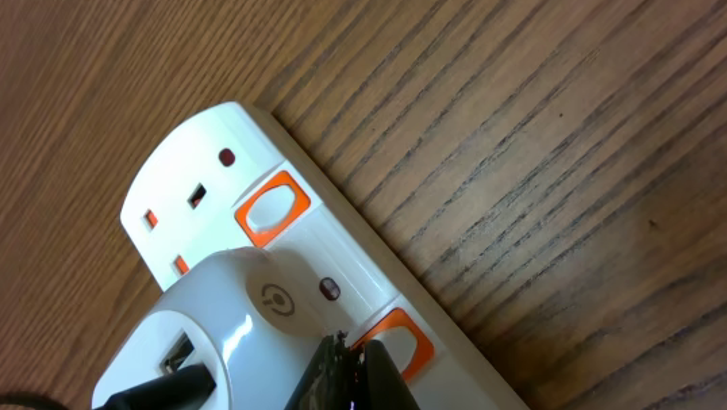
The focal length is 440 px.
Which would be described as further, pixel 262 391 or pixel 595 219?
pixel 595 219

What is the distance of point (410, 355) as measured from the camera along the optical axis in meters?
0.114

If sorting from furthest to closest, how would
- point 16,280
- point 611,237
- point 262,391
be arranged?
1. point 16,280
2. point 611,237
3. point 262,391

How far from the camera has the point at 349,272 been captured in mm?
121

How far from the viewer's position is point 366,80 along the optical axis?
147 mm

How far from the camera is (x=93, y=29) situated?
0.692 ft

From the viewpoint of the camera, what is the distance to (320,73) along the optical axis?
0.506 ft

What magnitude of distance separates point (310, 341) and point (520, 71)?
0.094 metres

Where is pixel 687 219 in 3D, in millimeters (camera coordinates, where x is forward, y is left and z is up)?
(108, -80, -4)

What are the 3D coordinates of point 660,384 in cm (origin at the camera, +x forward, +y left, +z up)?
(11.0, -7.4, -4.5)

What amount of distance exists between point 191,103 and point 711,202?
0.178 m

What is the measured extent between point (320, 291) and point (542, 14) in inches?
3.96

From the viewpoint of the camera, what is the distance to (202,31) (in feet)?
0.588

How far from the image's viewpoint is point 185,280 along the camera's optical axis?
10.4cm

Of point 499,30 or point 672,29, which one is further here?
point 499,30

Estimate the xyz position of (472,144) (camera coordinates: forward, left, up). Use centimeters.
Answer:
(13.2, -3.3, 1.8)

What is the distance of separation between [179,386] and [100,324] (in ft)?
0.475

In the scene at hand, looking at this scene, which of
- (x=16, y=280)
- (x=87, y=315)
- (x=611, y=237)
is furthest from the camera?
(x=16, y=280)

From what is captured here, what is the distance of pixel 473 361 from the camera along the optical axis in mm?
117

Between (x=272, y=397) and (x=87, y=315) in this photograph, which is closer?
(x=272, y=397)

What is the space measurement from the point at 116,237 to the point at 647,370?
20.7 cm

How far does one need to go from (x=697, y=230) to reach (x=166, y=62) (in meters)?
0.198

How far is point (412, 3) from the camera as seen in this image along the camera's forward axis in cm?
14.1
